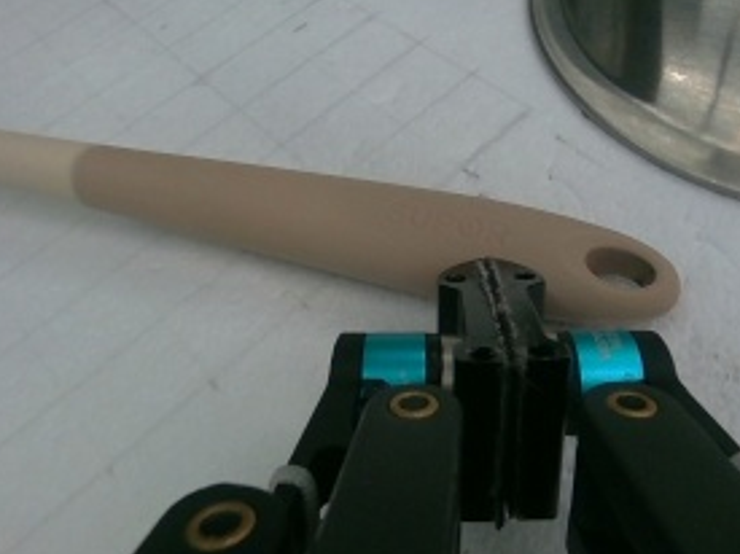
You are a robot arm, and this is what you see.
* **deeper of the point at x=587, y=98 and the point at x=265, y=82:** point at x=265, y=82
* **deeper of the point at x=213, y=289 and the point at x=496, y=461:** point at x=213, y=289
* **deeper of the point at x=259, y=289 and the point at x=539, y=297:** point at x=259, y=289
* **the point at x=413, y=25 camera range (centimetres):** 16.2
